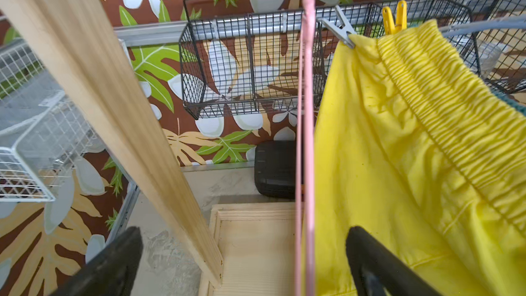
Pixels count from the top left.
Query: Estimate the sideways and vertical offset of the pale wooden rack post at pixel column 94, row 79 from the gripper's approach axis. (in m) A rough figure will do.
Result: Left by 0.09 metres / up by 0.05 metres.
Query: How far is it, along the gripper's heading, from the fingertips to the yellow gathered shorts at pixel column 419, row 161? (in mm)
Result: 83 millimetres.
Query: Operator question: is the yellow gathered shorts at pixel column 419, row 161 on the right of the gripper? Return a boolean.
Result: True
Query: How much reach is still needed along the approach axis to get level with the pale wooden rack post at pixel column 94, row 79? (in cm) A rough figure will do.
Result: 6 centimetres.
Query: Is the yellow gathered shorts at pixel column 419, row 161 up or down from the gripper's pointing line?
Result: Down.
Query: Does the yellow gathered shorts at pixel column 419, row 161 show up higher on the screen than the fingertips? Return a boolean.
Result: True.
